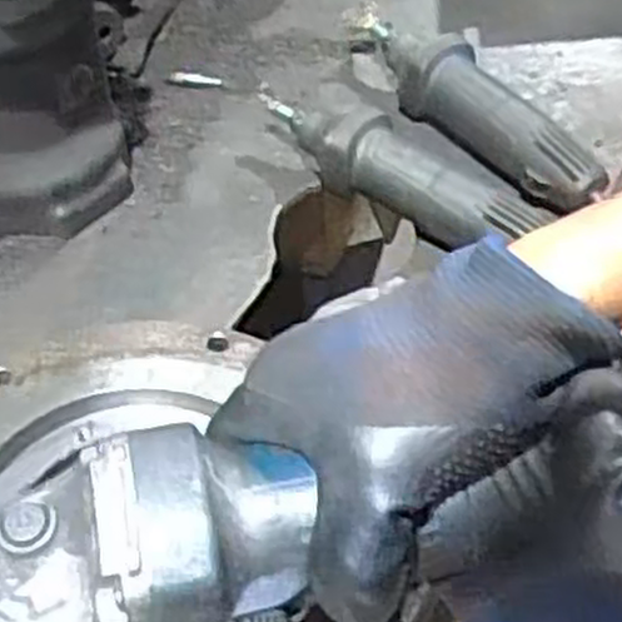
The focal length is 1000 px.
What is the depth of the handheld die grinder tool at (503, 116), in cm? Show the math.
Edge pixels: (379, 29), (581, 207)
Actual size across the view ≈ 22.5 cm
Size in the image = √((581 - 379)² + (207 - 29)²) = 269 px
Depth = focal length · actual size / size in the image = 1000 · 22.5 / 269 = 83.6 cm
